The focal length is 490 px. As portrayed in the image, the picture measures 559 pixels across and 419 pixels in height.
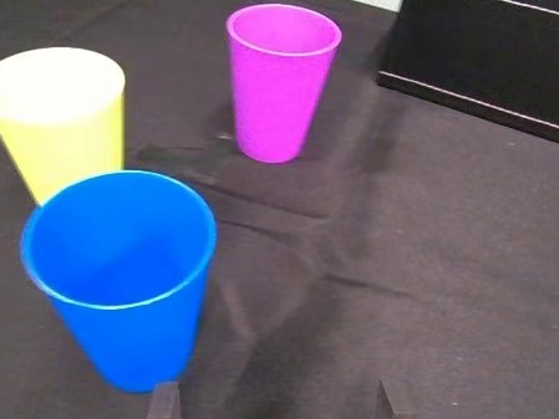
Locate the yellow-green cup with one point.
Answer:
(57, 118)

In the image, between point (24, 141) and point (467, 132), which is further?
point (467, 132)

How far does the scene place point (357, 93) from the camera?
39.9cm

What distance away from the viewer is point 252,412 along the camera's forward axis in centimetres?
20.7

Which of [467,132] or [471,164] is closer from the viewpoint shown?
[471,164]

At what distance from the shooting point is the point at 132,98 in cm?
36.2

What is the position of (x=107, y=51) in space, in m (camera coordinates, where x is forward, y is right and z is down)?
(0.406, -0.143, -0.132)

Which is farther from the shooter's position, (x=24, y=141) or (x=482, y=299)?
(x=482, y=299)

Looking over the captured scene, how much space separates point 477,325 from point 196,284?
16.3 cm

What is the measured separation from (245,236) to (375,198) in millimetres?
90

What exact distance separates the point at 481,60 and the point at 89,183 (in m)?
0.300

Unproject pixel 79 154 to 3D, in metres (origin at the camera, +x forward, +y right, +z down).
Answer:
(0.220, -0.092, -0.025)

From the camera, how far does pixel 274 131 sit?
0.992ft

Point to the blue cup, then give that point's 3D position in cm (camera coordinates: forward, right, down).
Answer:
(125, 281), at (21.8, -7.0, 3.3)

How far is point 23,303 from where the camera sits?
23.0cm

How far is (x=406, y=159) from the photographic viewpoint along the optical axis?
34.5 cm

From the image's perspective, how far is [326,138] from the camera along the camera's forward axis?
35.2 centimetres

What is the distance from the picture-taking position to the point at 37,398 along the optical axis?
19.9 cm

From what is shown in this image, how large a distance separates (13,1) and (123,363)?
0.421m
